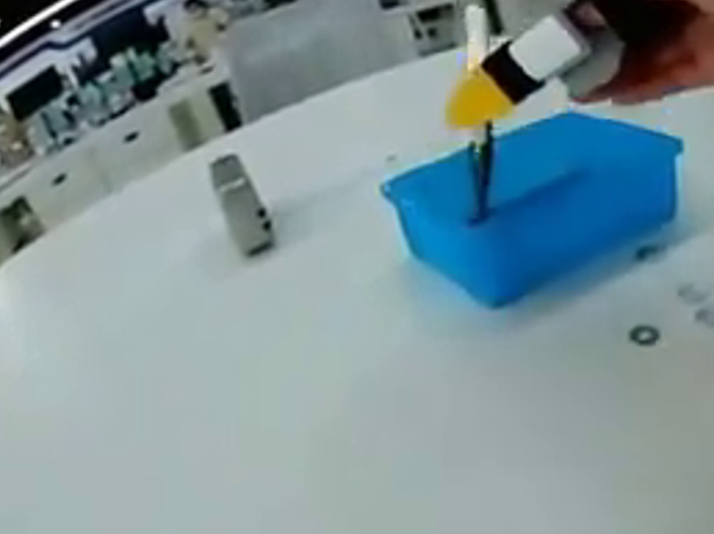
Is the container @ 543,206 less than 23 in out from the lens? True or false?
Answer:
True
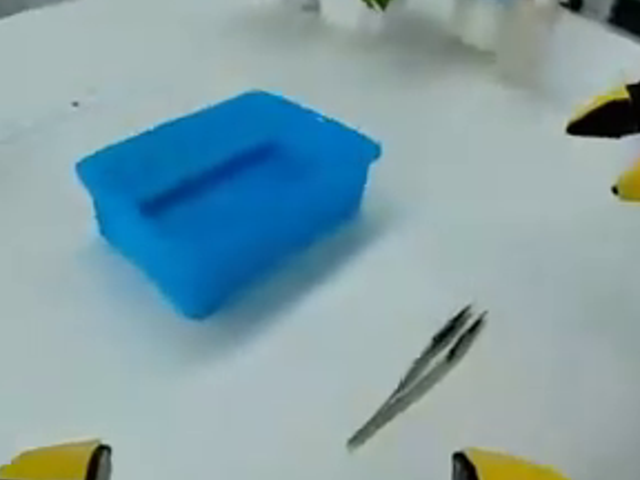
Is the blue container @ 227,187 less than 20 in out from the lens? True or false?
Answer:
True
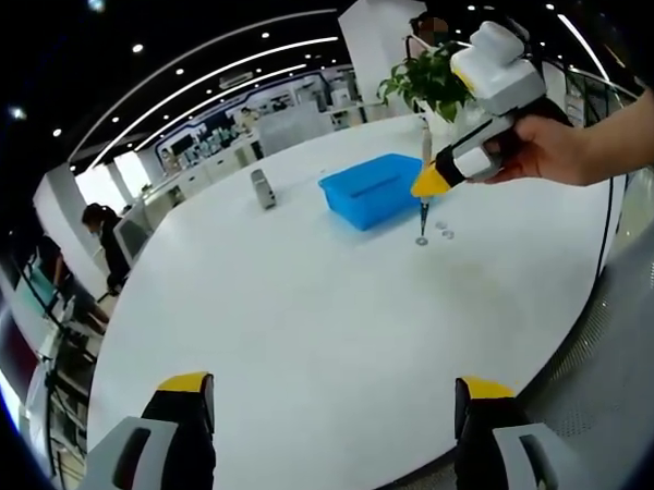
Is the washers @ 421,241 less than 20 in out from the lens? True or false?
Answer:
True
